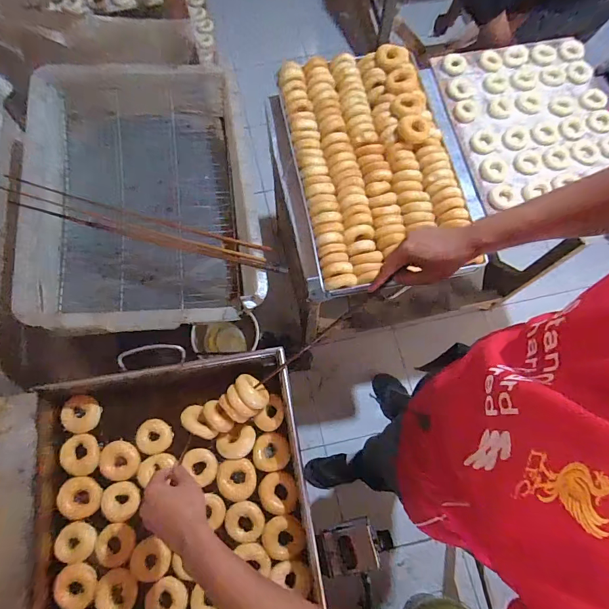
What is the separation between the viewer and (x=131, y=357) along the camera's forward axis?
686 millimetres

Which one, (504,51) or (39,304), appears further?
(504,51)

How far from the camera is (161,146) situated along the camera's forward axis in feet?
3.127

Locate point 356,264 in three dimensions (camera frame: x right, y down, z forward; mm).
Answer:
(113, -86, 850)

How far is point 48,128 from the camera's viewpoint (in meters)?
0.891

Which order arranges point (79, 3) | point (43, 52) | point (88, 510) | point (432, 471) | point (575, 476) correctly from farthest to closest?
point (79, 3) → point (43, 52) → point (88, 510) → point (432, 471) → point (575, 476)

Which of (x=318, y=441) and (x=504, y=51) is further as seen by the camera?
(x=318, y=441)

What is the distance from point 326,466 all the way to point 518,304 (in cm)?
107.6

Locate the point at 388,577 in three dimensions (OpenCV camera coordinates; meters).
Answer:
(0.288, 0.947, 1.268)

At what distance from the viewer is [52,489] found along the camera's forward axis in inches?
25.49

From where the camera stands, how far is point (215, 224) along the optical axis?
3.033 feet

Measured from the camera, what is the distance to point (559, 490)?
242 millimetres

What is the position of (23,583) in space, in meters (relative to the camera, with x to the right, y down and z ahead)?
(-0.464, 0.460, 0.571)

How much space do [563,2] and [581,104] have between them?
516mm

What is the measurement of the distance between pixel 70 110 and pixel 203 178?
0.347m

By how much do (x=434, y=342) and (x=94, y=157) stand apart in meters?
1.384

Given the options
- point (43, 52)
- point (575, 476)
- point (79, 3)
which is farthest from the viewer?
point (79, 3)

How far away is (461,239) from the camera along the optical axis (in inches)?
21.70

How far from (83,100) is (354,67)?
0.677m

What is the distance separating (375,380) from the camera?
154.7 centimetres

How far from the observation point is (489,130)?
1.034m

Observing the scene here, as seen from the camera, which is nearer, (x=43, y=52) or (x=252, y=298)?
(x=252, y=298)

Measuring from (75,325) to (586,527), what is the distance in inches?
29.88
